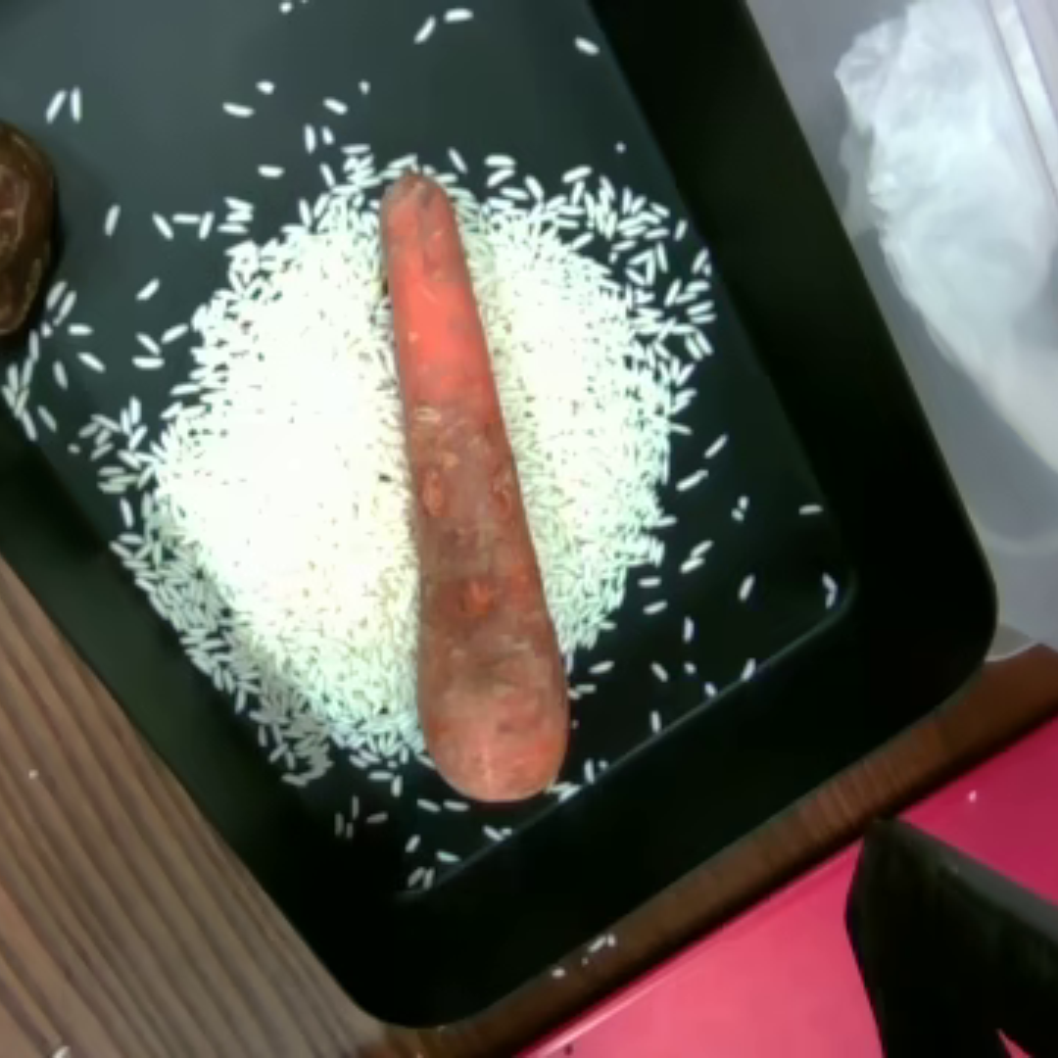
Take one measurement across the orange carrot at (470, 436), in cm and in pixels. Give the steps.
Actual size ≈ 13.7 cm
Opposite edges: (451, 203), (501, 801)
Size in pixels = √((501 − 451)² + (801 − 203)²) = 600 px
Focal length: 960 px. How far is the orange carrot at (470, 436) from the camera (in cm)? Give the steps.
Distance from the camera = focal length × actual size ÷ size in pixels = 960 × 13.7 ÷ 600 = 21.9 cm
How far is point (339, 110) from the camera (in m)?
0.218
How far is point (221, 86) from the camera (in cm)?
21.3
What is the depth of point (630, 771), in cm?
26.8
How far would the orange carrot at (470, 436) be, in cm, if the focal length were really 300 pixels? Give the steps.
Distance from the camera = focal length × actual size ÷ size in pixels = 300 × 13.7 ÷ 600 = 6.8 cm
